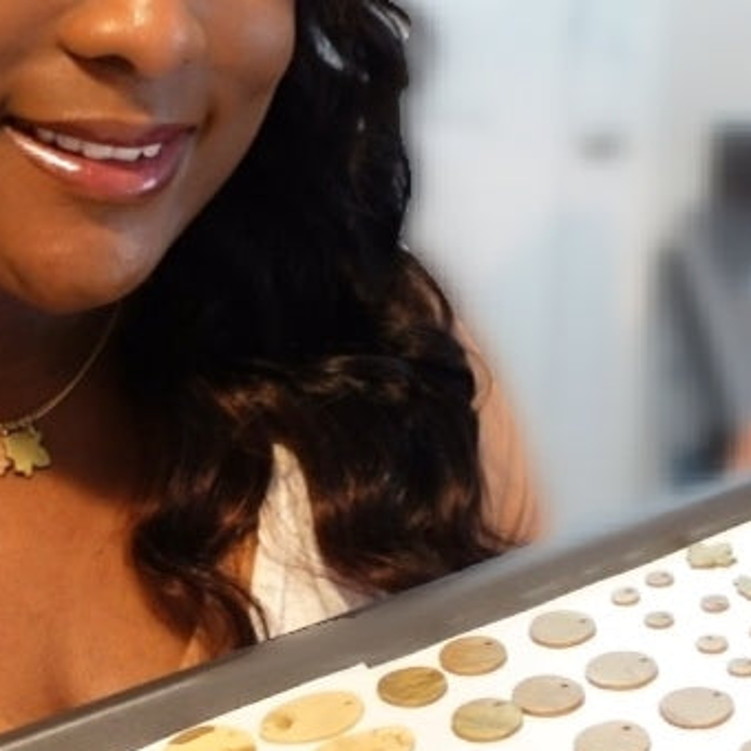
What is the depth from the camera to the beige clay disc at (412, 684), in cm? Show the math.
Edge pixels: (377, 689), (447, 685)
Physical size across the view ≈ 2.0 cm
Size in the image = √((447 − 377)² + (689 − 685)²) = 70 px
Focal length ≈ 1880 px
Depth = focal length × physical size / size in the image = 1880 × 2.0 / 70 = 53.7 cm
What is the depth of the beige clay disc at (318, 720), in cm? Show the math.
Edge pixels: (260, 731), (363, 705)
Physical size across the view ≈ 2.9 cm
Size in the image = √((363 − 260)² + (731 − 705)²) = 106 px
Depth = focal length × physical size / size in the image = 1880 × 2.9 / 106 = 51.4 cm
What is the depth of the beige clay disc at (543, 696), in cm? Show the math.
Edge pixels: (512, 696), (584, 696)
Physical size across the view ≈ 2.0 cm
Size in the image = 584 − 512 = 72 px
Depth = focal length × physical size / size in the image = 1880 × 2.0 / 72 = 52.2 cm
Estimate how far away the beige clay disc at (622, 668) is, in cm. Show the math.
Edge pixels: (586, 670), (658, 670)
Physical size across the view ≈ 2.0 cm
Size in the image = 658 − 586 = 72 px
Depth = focal length × physical size / size in the image = 1880 × 2.0 / 72 = 52.2 cm
